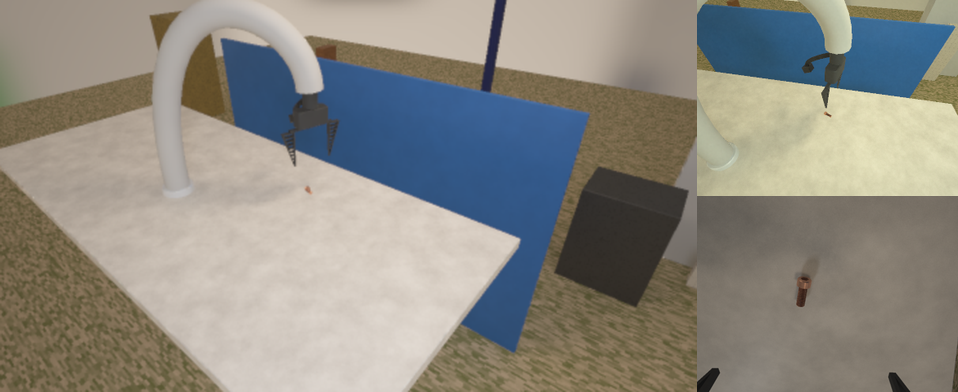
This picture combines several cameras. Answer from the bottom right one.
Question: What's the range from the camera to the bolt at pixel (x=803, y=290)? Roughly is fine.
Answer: approx. 190 mm

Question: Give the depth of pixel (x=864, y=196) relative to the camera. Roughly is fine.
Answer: approx. 160 mm

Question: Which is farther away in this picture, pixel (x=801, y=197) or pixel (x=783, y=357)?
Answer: pixel (x=783, y=357)

